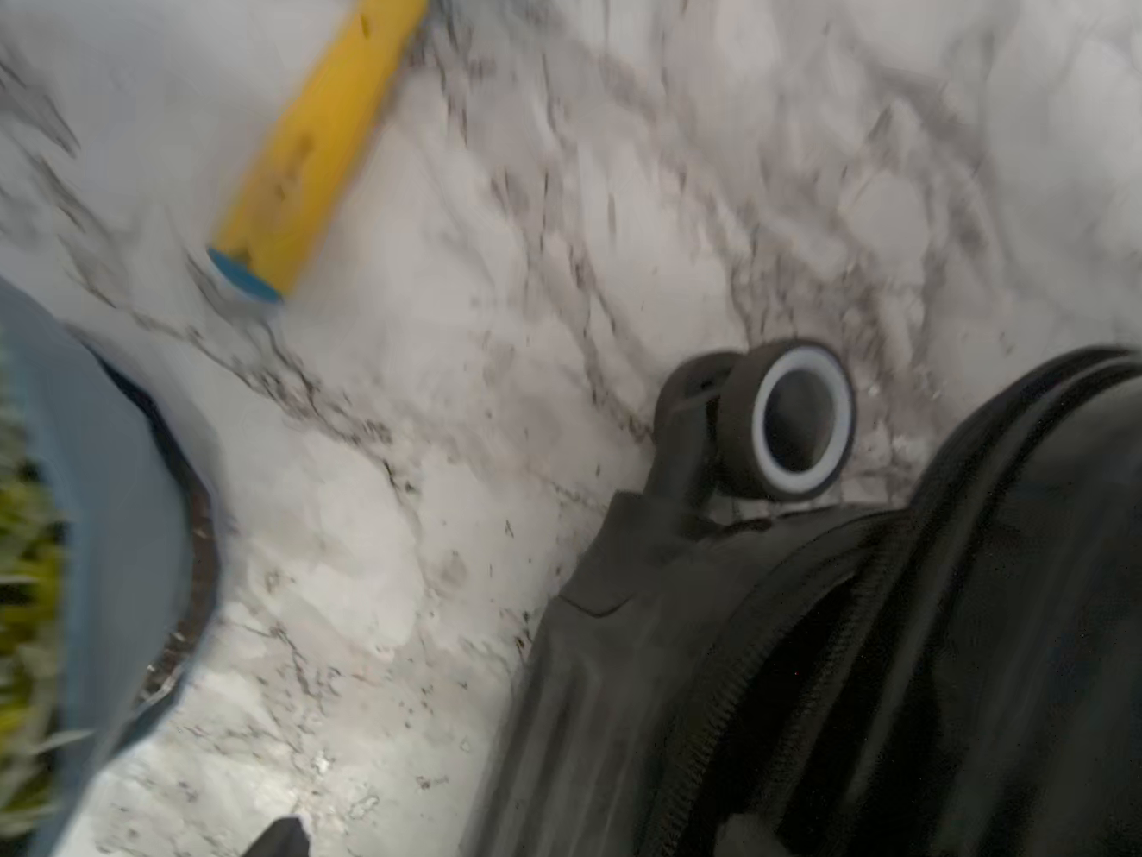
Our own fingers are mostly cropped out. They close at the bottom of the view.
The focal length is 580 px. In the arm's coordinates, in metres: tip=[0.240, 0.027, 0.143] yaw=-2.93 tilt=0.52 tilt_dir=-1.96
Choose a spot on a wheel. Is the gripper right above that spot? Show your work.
Wheel: at (785, 425)
Spot straight below the gripper: (396, 637)
Offset right in the picture ~ 0.134 m
Offset up in the picture ~ 0.073 m
Picture right, in the arm's axes = (cos(yaw), sin(yaw)) = (cos(-2.93), sin(-2.93)) = (-0.978, -0.210)
Picture up, in the arm's axes = (-sin(yaw), cos(yaw)) = (0.210, -0.978)
Move = offset right * picture right + offset up * picture up = 0.134 * (-0.978, -0.210) + 0.073 * (0.210, -0.978) = (-0.116, -0.100) m
Goal = tip + move = (0.240, 0.027) + (-0.116, -0.100) = (0.124, -0.073) m
Distance to move = sqrt((-0.116)**2 + (-0.100)**2) = 0.153 m
Lined up (within 0.02 m)? 0.153 >= 0.02, so no
